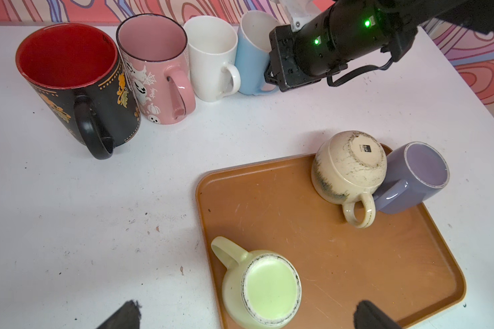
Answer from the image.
Going from the blue handle at x=382, y=201 to the tray at x=390, y=263 in camera left/right, up/down and forward/back terms: 25 mm right, 91 mm down and 19 mm forward.
With respect to the fingertips, the lavender mug at x=417, y=176 shows up on the right side of the frame.
The tray at x=390, y=263 is the target; the vertical direction the cream mug at x=350, y=162 needs to travel in the image is down.
